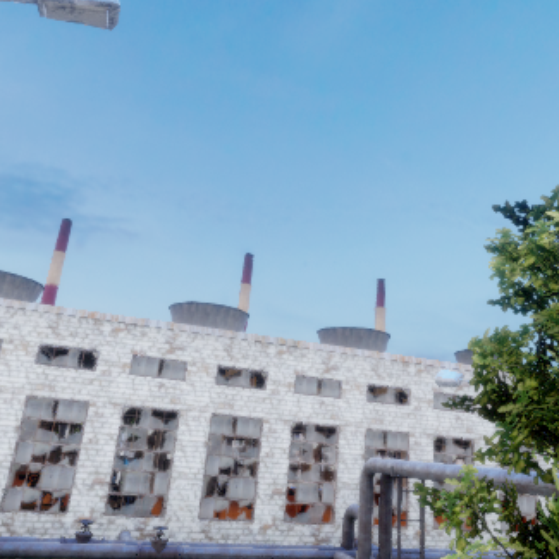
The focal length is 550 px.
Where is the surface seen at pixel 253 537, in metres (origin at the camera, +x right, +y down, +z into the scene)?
(-1.23, 13.15, 28.78)

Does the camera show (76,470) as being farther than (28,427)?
No

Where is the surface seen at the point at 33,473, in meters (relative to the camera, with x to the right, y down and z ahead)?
(-16.25, 12.92, 37.99)

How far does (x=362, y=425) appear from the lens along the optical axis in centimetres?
3199

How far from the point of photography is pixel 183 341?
30199 mm

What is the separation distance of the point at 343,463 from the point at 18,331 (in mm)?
18483

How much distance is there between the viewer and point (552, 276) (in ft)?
29.7

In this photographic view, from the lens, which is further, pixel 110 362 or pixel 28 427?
pixel 28 427

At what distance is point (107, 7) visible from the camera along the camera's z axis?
623 centimetres

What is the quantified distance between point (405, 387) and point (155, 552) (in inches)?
663

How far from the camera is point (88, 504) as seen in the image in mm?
26997

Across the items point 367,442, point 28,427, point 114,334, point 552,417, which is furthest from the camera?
point 367,442

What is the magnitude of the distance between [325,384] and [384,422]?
52.4ft

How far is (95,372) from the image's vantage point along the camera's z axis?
93.6 feet

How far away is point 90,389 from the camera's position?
92.7ft

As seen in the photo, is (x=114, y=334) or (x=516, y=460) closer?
(x=516, y=460)

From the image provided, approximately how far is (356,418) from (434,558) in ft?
26.4

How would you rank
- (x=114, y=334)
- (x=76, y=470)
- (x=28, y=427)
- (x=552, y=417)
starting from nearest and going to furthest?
1. (x=552, y=417)
2. (x=76, y=470)
3. (x=114, y=334)
4. (x=28, y=427)

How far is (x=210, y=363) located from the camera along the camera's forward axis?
30.3m

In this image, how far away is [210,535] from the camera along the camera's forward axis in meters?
28.2

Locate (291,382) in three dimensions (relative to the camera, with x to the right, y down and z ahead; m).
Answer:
(0.76, 5.84, 31.39)

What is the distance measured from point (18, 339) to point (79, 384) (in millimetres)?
3720

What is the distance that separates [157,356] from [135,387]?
6.22 feet
